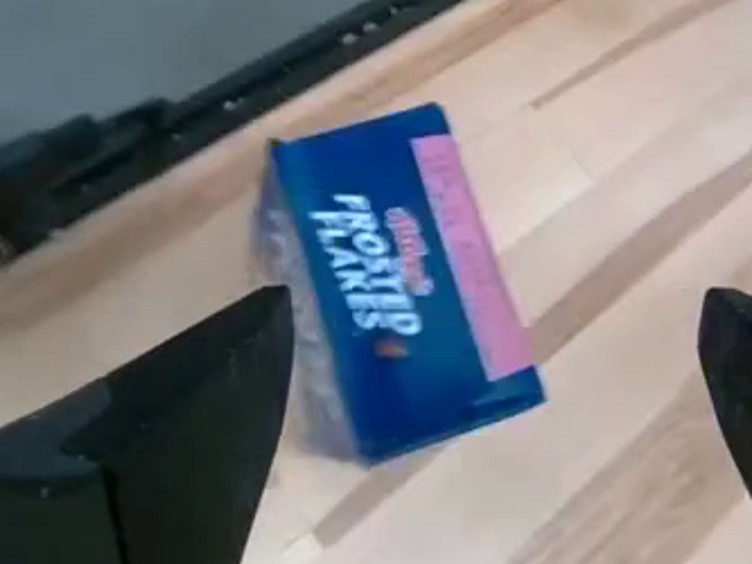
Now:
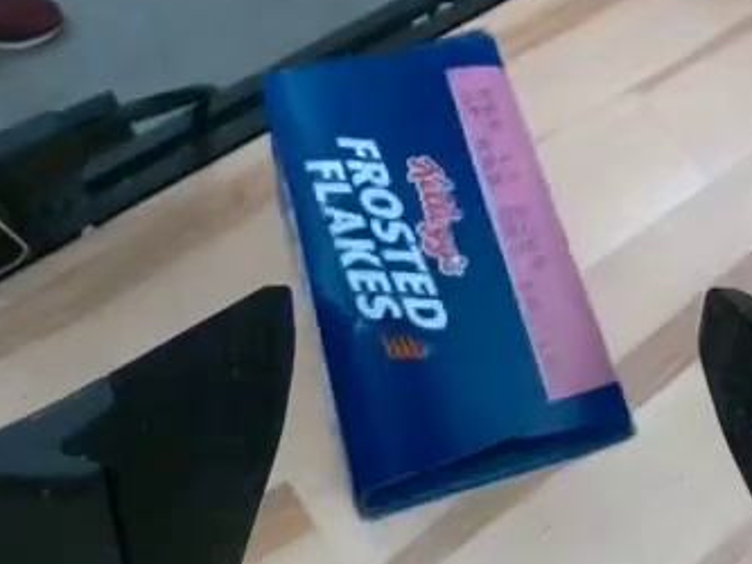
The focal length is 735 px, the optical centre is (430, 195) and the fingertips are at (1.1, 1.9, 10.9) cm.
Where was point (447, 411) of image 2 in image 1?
[419, 394]
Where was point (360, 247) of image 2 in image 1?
[355, 276]
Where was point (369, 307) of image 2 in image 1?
[363, 321]
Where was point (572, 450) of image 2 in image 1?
[500, 414]
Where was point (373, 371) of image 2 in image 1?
[365, 366]
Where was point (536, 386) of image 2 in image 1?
[480, 372]
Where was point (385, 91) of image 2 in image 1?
[366, 156]
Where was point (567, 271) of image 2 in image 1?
[500, 286]
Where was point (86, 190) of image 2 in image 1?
[53, 197]
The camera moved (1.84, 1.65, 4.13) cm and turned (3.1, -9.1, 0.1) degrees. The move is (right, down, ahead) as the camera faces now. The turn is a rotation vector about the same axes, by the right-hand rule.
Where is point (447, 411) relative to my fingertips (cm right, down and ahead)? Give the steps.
Same point in image 1: (419, 394)
Lens distortion: small
Corrected for the turn = (419, 394) rotated by (-3.1, 9.1, -0.1) degrees = (538, 440)
Parallax in x = 538 - 447 = 91 px
Pixels from centre = 538 - 430 = 108 px
Depth = (focal length · move right - pixels from centre · move ahead) / parallax = (735 · 1.84 - 108 · 4.13) / 91 = (1352.4 - 446.04) / 91 = 906.36 / 91 = 10.0 cm
Right of the camera = (x - centre x) · depth / focal length = (447 - 430) · 10.0 / 735 = 0.2 cm
Down from the camera = (y - centre y) · depth / focal length = (411 - 195) · 10.0 / 735 = 2.9 cm
Offset = (right, down, depth) - fingertips = (0.2, 2.9, 10.0) - (1.1, 1.9, 10.9) = (-0.9, 1.0, -0.9) cm
Between the fingers? yes
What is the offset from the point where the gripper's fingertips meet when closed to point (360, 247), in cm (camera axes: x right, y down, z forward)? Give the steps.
Same point in image 1: (355, 276)
Lens distortion: small
Corrected for the turn = (355, 276) rotated by (-3.1, 9.1, -0.1) degrees = (472, 316)
Parallax in x = 472 - 360 = 112 px
Pixels from centre = 472 - 430 = 42 px
Depth = (focal length · move right - pixels from centre · move ahead) / parallax = (735 · 1.84 - 42 · 4.13) / 112 = (1352.4 - 173.46) / 112 = 1178.94 / 112 = 10.5 cm
Right of the camera = (x - centre x) · depth / focal length = (360 - 430) · 10.5 / 735 = -1.0 cm
Down from the camera = (y - centre y) · depth / focal length = (247 - 195) · 10.5 / 735 = 0.7 cm
Offset = (right, down, depth) - fingertips = (-1.0, 0.7, 10.5) - (1.1, 1.9, 10.9) = (-2.1, -1.2, -0.4) cm
Between the fingers? maybe
